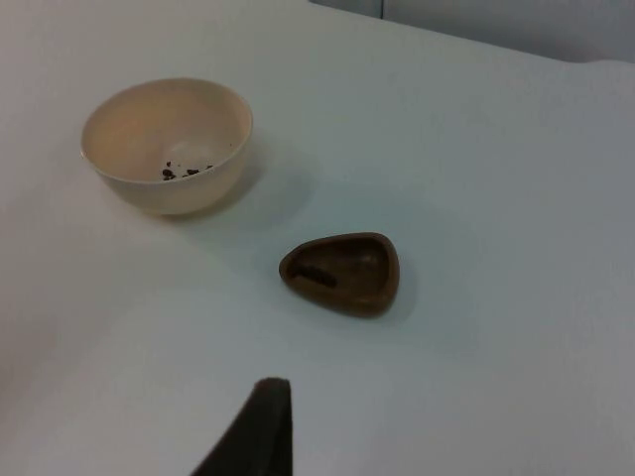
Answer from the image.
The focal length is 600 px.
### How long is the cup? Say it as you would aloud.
nine centimetres

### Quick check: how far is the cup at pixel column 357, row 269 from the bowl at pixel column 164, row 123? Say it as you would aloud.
twenty-four centimetres

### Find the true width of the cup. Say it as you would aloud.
six centimetres

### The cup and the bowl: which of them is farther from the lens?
the bowl

